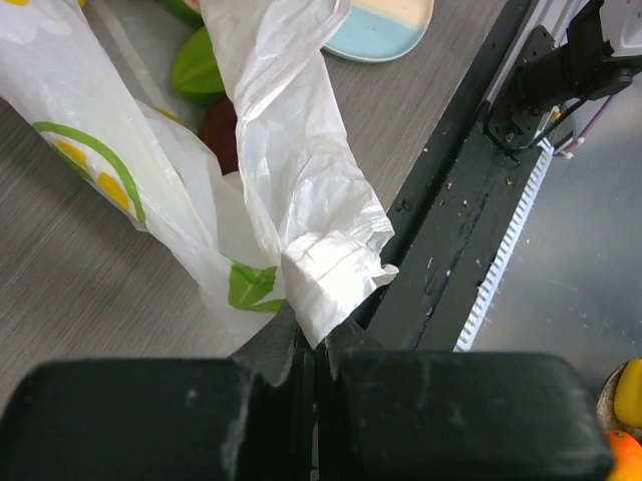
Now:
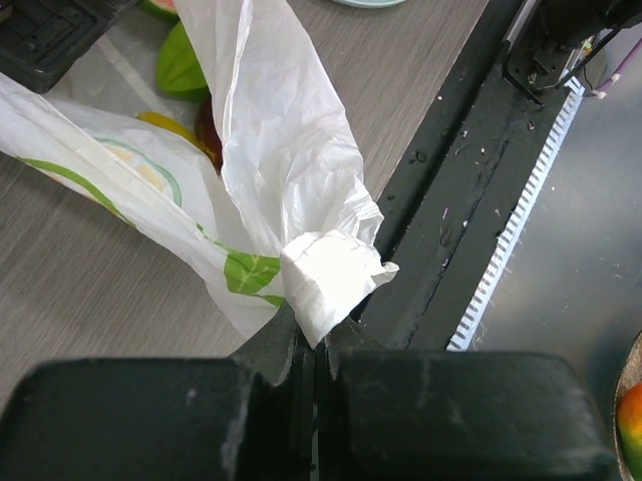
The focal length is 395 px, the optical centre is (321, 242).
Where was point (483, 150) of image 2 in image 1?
[465, 202]
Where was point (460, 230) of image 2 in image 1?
[444, 280]
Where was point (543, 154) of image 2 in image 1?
[519, 208]
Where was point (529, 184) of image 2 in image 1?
[506, 236]
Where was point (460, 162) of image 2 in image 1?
[445, 213]
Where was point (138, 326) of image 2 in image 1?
hidden
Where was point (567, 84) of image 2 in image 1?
[539, 144]
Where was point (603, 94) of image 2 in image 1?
[570, 155]
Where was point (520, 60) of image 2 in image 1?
[499, 120]
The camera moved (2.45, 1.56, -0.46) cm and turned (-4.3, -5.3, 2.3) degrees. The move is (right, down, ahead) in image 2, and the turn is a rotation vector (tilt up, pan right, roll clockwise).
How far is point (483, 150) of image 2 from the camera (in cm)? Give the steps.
Match in image 1: (465, 202)
Lens distortion: small
Corrected for the turn = (465, 202) rotated by (4.3, 5.3, -2.3) degrees = (507, 163)
Parallax in x = 507 - 483 = 24 px
Pixels from centre = 507 - 321 = 186 px
Depth = (focal length * move right - pixels from centre * move ahead) / parallax = (395 * 2.45 - 186 * (-0.46)) / 24 = (967.75 - (-85.56)) / 24 = 1053.31 / 24 = 43.9 cm
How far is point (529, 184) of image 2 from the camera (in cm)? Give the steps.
Match in image 1: (506, 236)
Lens distortion: small
Corrected for the turn = (506, 236) rotated by (4.3, 5.3, -2.3) degrees = (553, 197)
Parallax in x = 553 - 529 = 24 px
Pixels from centre = 553 - 321 = 232 px
Depth = (focal length * move right - pixels from centre * move ahead) / parallax = (395 * 2.45 - 232 * (-0.46)) / 24 = (967.75 - (-106.72)) / 24 = 1074.47 / 24 = 44.8 cm
